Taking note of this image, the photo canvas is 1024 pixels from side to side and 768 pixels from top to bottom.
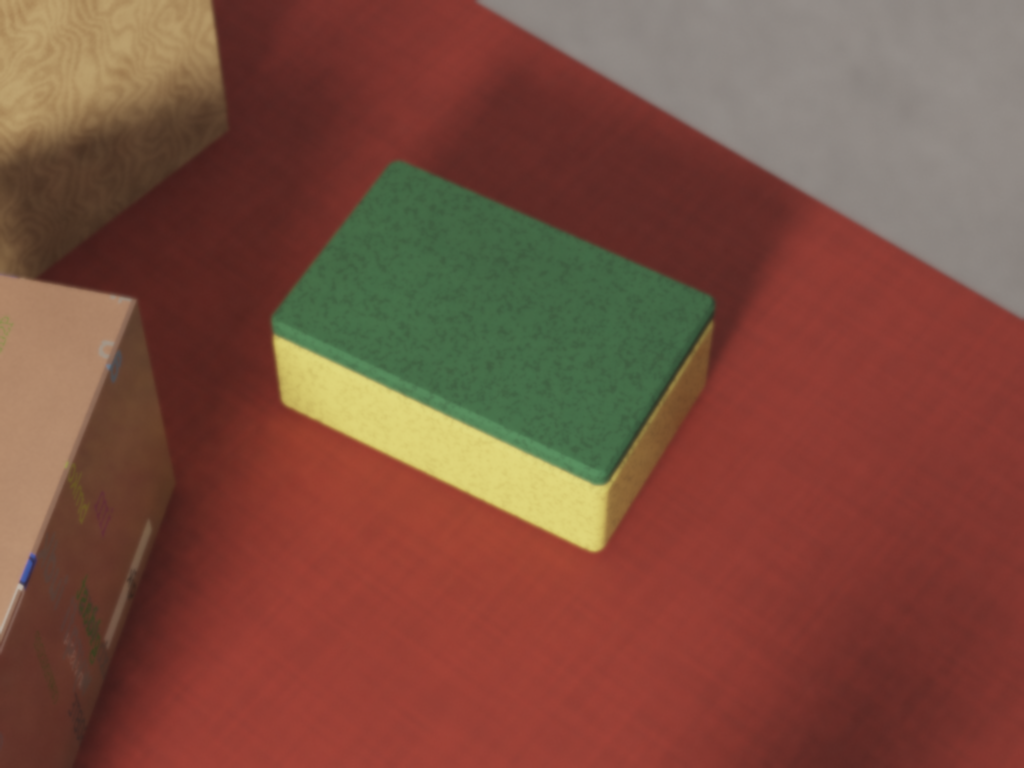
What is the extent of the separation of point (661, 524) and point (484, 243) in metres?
0.078

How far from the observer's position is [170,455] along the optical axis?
54.8cm

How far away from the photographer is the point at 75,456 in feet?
1.517

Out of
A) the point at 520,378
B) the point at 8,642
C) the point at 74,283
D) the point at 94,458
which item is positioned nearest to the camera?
the point at 8,642

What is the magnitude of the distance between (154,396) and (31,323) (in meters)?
0.041

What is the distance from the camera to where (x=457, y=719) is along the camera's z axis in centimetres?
50.9

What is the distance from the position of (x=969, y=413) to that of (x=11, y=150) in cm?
23.6

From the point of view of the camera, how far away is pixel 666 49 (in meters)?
1.192

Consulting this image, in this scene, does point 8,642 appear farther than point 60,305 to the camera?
No

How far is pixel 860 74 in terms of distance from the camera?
1107mm

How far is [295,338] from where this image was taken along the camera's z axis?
20.79 inches

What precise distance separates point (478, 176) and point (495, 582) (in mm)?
121

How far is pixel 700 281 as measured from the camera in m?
0.579

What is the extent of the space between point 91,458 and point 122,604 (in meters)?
0.055

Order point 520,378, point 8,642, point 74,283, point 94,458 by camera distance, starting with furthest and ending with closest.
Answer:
1. point 74,283
2. point 520,378
3. point 94,458
4. point 8,642

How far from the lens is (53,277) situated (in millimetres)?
579

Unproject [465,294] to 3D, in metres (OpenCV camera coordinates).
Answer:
(-0.011, -0.021, 0.533)

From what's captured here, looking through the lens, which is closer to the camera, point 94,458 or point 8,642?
point 8,642

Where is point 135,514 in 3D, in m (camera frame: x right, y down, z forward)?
(-0.084, 0.029, 0.514)

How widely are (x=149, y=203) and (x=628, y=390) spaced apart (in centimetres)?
14.8

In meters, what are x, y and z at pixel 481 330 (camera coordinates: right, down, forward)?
(-0.007, -0.012, 0.527)

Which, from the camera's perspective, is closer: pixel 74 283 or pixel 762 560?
pixel 762 560

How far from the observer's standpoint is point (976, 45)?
1042 millimetres
